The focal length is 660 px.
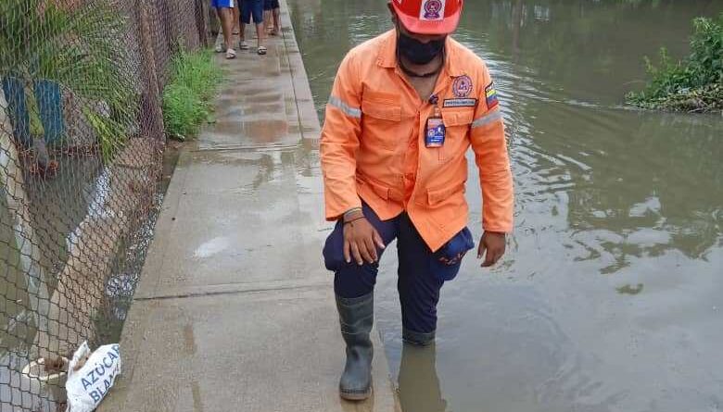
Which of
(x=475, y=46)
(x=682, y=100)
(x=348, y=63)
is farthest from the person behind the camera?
(x=475, y=46)

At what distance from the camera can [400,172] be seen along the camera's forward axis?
2354 millimetres

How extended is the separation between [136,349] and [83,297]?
46cm

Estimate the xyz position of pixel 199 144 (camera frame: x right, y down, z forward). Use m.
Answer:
(-1.29, -0.49, 5.22)

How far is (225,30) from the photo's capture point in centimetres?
798

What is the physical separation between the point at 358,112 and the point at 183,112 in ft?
11.2

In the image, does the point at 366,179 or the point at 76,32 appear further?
the point at 76,32

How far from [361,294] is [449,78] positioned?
2.86 ft

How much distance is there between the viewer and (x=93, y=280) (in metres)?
3.19

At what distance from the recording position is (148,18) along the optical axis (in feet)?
15.9

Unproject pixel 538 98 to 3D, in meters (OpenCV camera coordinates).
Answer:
(1.98, -1.21, 7.36)

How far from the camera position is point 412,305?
2838mm

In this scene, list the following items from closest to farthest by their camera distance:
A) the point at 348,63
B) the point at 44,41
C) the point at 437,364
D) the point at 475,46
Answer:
1. the point at 348,63
2. the point at 437,364
3. the point at 44,41
4. the point at 475,46

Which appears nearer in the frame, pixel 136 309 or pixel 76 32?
pixel 136 309

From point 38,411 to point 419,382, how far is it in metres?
1.56

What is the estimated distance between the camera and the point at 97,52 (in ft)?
13.4

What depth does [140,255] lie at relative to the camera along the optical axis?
3.77 meters

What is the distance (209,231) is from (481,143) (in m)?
2.01

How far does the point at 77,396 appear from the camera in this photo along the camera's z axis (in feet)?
7.86

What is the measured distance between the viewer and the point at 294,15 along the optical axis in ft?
45.9

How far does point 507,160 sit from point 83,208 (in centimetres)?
311

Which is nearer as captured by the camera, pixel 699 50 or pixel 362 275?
pixel 362 275

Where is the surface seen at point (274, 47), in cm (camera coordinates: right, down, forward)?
(-118, -215, 889)
